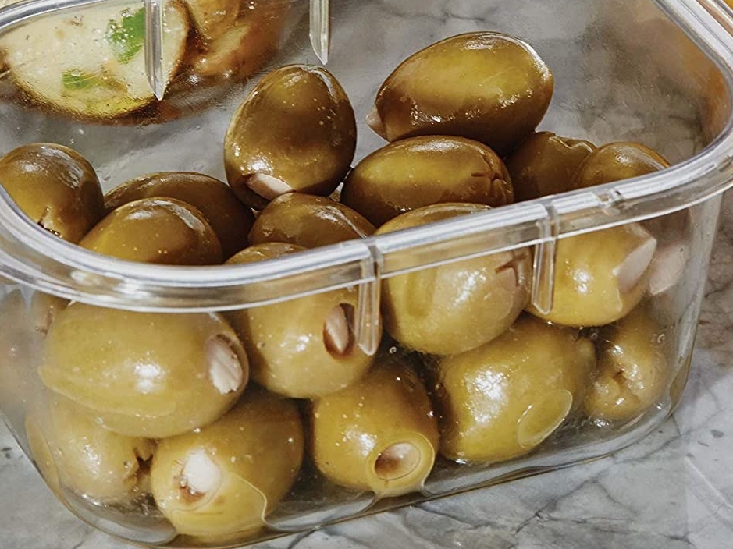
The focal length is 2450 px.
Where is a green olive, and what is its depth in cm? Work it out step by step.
Position in the image: (144, 366)
Edge pixels: (43, 355), (247, 378)
Span in the image = √((247 - 43)² + (378 - 355)²) = 205 px
Actual span ≈ 3.1 cm
Distance = focal length × actual span / span in the image = 2450 × 3.1 / 205 = 37.0 cm
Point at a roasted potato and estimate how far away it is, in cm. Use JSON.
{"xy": [86, 36], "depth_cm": 41.5}
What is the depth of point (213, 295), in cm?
35.9
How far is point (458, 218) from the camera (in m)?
0.372
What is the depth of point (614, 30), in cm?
43.0
